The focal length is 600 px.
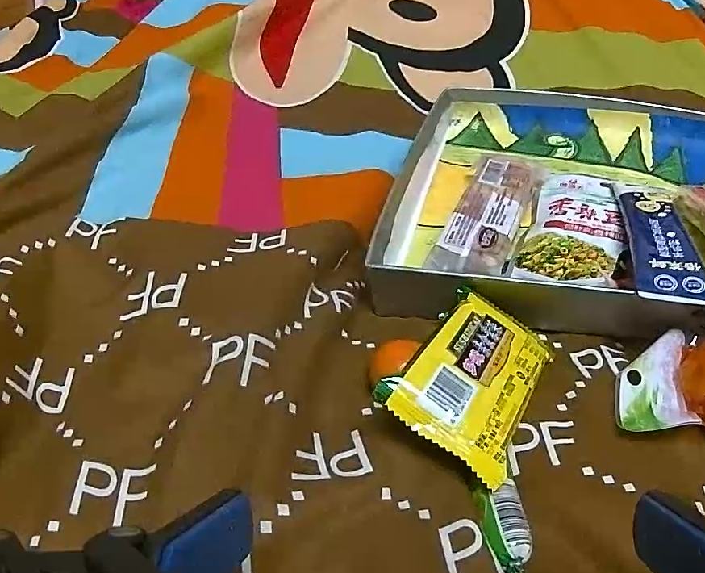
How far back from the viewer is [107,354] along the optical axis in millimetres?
261

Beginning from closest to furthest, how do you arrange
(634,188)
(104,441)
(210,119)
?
(104,441)
(634,188)
(210,119)

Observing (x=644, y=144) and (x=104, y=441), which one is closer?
(x=104, y=441)

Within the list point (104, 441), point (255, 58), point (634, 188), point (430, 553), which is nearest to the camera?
point (430, 553)

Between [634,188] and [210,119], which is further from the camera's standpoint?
[210,119]

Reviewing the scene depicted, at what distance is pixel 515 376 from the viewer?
248 mm

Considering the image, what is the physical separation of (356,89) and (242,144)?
12.3 centimetres

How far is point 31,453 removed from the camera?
209mm

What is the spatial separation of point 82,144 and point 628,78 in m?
0.450

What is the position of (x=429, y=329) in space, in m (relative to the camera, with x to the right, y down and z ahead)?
(0.039, 0.022, 0.303)

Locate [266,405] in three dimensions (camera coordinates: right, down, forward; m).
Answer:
(-0.034, 0.046, 0.229)

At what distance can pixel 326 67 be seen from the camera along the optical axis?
19.50 inches

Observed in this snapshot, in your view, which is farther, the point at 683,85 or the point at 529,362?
the point at 683,85

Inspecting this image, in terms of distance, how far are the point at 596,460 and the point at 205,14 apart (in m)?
0.525

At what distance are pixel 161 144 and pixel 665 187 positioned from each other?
1.183ft

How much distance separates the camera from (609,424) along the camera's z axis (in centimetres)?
23.6

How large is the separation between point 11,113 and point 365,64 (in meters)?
0.306

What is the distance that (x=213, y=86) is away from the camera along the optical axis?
462 mm

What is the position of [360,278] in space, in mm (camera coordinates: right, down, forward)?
(4, -4, 337)

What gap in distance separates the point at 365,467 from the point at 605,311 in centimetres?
14.7

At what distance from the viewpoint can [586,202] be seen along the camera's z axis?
36.8 cm

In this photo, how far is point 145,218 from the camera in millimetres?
333

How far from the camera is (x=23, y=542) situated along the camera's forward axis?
0.174 meters
